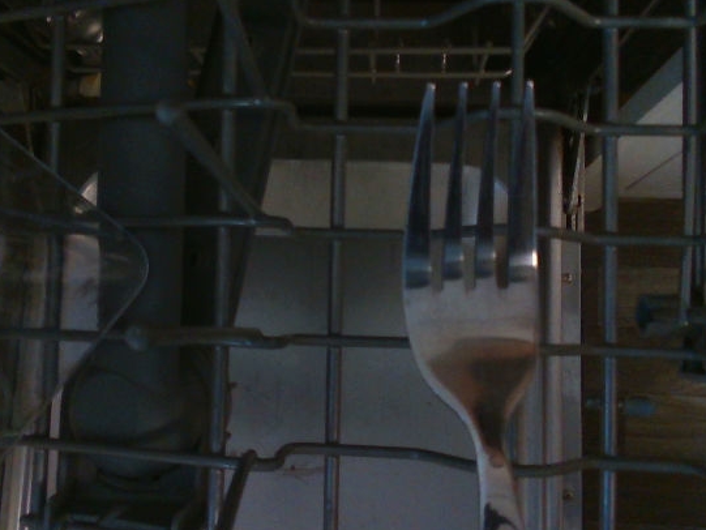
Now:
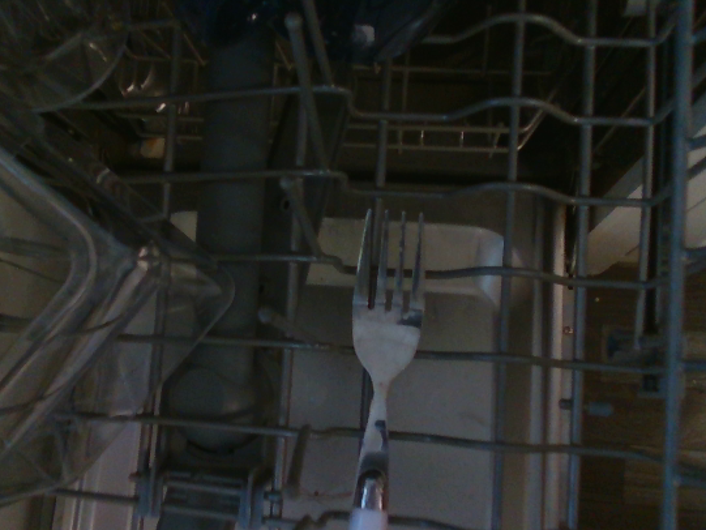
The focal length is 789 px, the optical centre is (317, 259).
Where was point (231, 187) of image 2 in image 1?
[140, 125]
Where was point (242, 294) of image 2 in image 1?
[159, 272]
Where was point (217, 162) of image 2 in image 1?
[119, 92]
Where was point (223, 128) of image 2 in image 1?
[125, 44]
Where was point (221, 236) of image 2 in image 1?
[128, 194]
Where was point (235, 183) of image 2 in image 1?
[145, 120]
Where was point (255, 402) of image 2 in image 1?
[183, 416]
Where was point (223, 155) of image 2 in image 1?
[127, 82]
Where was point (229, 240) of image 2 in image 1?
[139, 199]
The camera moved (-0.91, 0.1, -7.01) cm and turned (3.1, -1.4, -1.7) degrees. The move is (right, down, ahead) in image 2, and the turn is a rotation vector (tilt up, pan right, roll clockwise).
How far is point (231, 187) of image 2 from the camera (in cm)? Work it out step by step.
Same point in image 1: (140, 125)
Lens distortion: small
With the camera's turn undone = (140, 125) rotated by (-3.1, 1.4, 1.7) degrees = (165, 164)
Parallax in x = 165 - 231 = -66 px
Pixels from centre = 165 - 317 = -152 px
Depth = (focal length × move right - pixels from centre × move ahead) / parallax = (789 × (-0.91) - (-152) × (-7.01)) / (-66) = (-717.99 - 1065.52) / (-66) = -1783.51 / (-66) = 27.0 cm
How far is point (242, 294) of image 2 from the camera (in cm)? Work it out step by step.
Same point in image 1: (159, 272)
Lens distortion: small
With the camera's turn undone = (159, 272) rotated by (-3.1, 1.4, 1.7) degrees = (178, 310)
Parallax in x = 178 - 242 = -64 px
Pixels from centre = 178 - 317 = -139 px
Depth = (focal length × move right - pixels from centre × move ahead) / parallax = (789 × (-0.91) - (-139) × (-7.01)) / (-64) = (-717.99 - 974.39) / (-64) = -1692.38 / (-64) = 26.4 cm
